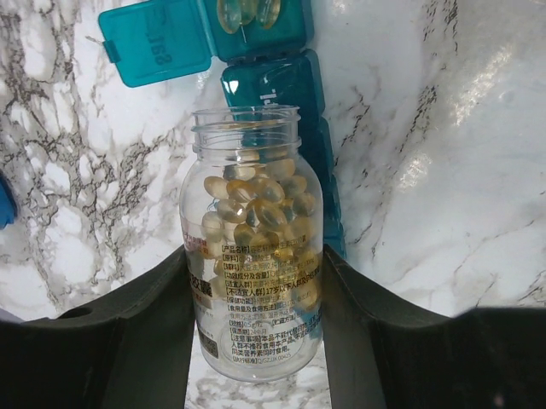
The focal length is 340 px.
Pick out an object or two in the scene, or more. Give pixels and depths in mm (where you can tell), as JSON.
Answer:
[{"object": "small clear bottle", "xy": [248, 170]}, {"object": "blue pill organiser", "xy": [277, 81], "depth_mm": 130}]

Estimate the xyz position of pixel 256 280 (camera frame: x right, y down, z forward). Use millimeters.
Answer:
(-6, 23, 105)

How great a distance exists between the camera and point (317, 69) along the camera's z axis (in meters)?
0.134

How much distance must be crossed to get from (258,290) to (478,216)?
120 mm

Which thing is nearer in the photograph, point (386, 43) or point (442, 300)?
point (386, 43)

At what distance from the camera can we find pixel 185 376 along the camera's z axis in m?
0.116

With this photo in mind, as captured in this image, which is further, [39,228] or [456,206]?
[39,228]

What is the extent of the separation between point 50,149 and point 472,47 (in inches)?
9.95

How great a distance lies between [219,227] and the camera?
102mm

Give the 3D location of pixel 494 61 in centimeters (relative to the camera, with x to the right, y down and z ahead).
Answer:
(8.3, -5.5, 12.5)

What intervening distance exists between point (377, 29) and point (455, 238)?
0.109m

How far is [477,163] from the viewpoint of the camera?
0.147m

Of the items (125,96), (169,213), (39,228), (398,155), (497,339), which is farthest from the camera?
(39,228)

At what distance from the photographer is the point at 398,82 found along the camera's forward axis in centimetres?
13.9

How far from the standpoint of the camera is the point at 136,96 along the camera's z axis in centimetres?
18.3

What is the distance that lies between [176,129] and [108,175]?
7.2cm

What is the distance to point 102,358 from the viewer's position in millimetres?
62

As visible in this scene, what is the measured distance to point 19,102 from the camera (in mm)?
213
